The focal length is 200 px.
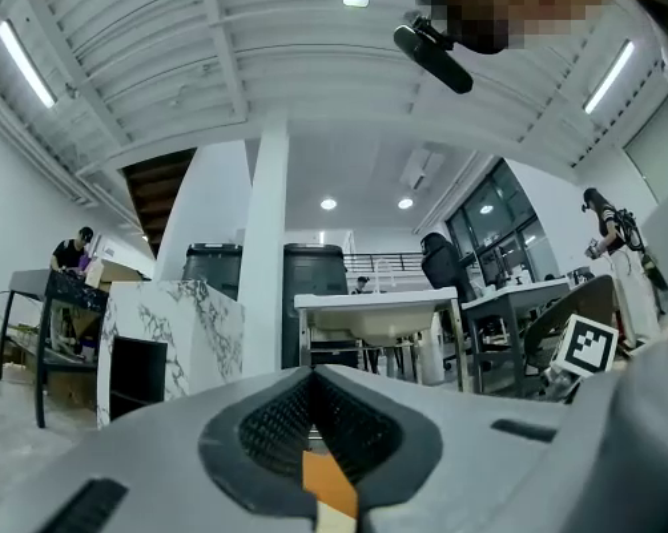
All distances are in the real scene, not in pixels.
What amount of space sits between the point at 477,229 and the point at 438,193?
1759 mm

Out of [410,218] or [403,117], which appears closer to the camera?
[403,117]

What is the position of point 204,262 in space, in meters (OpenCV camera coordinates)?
(-0.970, -0.030, 1.319)

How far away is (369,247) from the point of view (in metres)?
7.81

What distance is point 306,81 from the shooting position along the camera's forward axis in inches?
61.24

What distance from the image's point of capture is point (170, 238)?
131.4cm

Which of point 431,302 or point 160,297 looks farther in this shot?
point 431,302

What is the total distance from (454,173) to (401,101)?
491.9cm

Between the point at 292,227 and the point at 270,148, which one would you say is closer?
the point at 270,148

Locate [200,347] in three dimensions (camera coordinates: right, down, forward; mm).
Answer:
(-422, 265, 531)

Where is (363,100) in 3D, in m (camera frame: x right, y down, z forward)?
(0.368, -1.773, 1.792)

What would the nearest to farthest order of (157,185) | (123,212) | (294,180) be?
(157,185) < (123,212) < (294,180)

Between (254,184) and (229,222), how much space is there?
1.58 m

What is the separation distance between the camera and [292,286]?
1.37 m

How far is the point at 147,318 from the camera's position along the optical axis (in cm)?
49.4

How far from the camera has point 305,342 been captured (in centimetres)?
71.1

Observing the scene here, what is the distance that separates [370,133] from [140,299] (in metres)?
2.41

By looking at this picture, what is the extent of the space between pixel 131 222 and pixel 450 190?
858.6 cm

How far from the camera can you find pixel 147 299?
517 mm

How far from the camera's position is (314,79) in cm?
154.1

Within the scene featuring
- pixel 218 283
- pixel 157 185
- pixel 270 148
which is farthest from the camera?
pixel 157 185

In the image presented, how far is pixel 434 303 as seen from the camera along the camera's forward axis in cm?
83.4

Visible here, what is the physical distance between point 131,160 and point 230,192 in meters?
1.47
